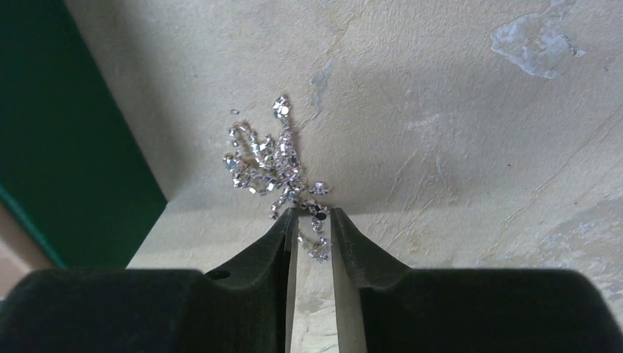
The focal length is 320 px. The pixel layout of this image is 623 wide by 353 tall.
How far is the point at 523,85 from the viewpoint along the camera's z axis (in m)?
0.13

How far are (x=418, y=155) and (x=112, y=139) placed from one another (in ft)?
0.41

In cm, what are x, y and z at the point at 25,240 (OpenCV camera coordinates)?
(-7.8, 1.6, 8.5)

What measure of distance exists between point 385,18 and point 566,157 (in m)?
0.10

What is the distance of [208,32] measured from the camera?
0.11 meters

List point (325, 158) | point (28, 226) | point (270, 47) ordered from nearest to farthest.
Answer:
point (28, 226) < point (270, 47) < point (325, 158)

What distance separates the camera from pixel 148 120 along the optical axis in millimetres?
130

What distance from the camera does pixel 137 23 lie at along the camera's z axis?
0.366 ft

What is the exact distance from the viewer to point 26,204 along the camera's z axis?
0.08 m

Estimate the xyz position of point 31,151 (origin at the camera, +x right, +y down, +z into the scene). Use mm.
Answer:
(-79, -8, 87)

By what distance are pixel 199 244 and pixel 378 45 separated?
126mm

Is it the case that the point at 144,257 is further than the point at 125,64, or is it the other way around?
the point at 144,257

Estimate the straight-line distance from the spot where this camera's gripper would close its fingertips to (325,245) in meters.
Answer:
0.03

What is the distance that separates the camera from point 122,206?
0.393 ft

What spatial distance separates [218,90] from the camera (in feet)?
0.41

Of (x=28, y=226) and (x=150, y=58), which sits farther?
(x=150, y=58)

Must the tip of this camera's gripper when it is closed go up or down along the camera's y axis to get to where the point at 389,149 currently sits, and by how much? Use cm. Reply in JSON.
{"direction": "up", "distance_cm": 2.9}

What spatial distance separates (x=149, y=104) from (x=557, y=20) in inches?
6.19

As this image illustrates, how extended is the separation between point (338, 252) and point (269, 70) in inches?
2.83

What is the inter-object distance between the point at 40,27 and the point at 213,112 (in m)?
0.06

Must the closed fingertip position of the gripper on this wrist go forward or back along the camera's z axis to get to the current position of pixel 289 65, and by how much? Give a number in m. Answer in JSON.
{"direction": "back", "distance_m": 0.029}

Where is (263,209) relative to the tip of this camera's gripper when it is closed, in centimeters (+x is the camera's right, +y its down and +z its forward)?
(-2.4, -0.2, 0.4)

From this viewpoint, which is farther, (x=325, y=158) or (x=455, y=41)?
(x=325, y=158)

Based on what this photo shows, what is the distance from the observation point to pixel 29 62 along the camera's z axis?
91mm

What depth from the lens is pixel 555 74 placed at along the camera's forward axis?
0.12 m

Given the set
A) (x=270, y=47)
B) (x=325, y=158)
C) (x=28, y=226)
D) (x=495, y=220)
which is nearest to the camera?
(x=28, y=226)

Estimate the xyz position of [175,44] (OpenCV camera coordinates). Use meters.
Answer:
(-0.052, -0.050, 0.115)
